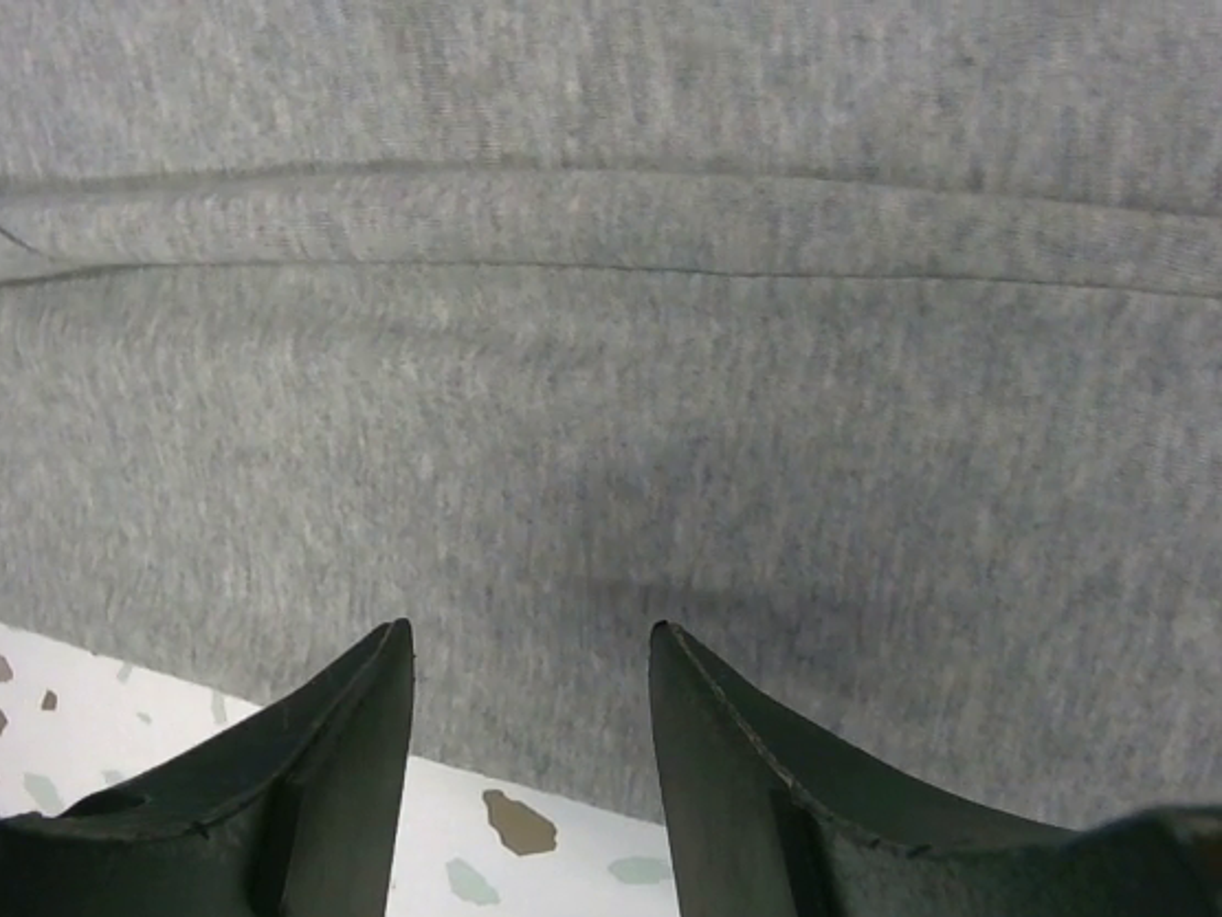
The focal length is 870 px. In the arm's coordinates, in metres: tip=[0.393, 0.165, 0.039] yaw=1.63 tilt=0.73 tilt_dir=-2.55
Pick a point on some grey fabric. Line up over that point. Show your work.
Grey fabric: pixel (535, 328)
Spot straight below the gripper: (581, 602)
Error right in the image ≈ -0.009 m
Error up in the image ≈ 0.053 m
Image right, in the arm's axes = (cos(yaw), sin(yaw)) = (cos(1.63), sin(1.63)) = (-0.059, 0.998)
Image up, in the arm's axes = (-sin(yaw), cos(yaw)) = (-0.998, -0.059)
Move = error right * image right + error up * image up = -0.009 * (-0.059, 0.998) + 0.053 * (-0.998, -0.059) = (-0.052, -0.012) m
Target = tip + move = (0.393, 0.165) + (-0.052, -0.012) = (0.341, 0.153) m
Distance to move = sqrt((-0.052)^2 + (-0.012)^2) = 0.053 m
Lined up already (within 0.02 m)? 0.053 >= 0.02, so no
